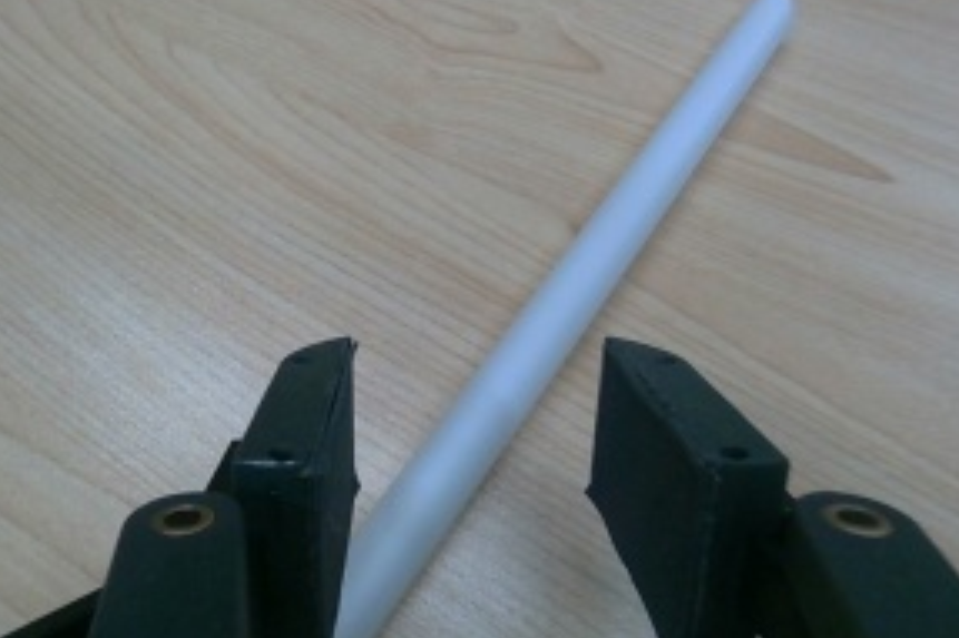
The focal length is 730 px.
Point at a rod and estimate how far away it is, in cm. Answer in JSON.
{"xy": [613, 235], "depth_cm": 14.9}
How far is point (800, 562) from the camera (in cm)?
6.5
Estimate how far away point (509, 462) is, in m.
0.13
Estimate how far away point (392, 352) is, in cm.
14.3
